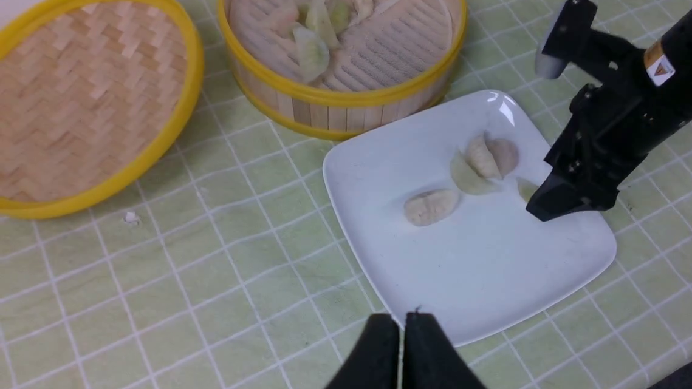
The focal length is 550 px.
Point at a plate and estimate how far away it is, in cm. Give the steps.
Position in the image: (479, 269)
Edge pixels: (418, 113), (522, 320)
Span in the image = sqrt((522 - 418)**2 + (320 - 113)**2) = 232 px
True span ~ 23.6 cm
Distance from the camera = focal length * true span / span in the image = 550 * 23.6 / 232 = 55.9 cm
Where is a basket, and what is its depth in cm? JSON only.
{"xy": [101, 48], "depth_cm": 56.3}
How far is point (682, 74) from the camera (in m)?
0.369
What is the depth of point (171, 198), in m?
0.530
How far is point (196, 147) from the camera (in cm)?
55.6
